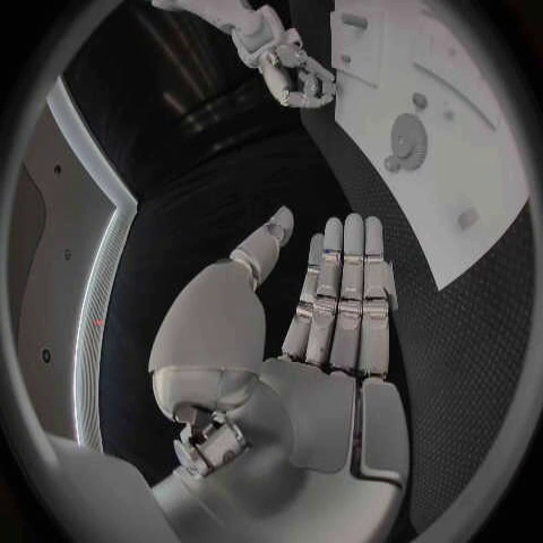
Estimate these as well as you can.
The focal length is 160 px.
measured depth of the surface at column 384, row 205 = 25.0 centimetres
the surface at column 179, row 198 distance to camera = 110.2 centimetres
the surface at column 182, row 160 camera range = 112.7 centimetres
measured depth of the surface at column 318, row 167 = 92.2 centimetres
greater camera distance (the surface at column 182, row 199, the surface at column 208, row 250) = the surface at column 182, row 199
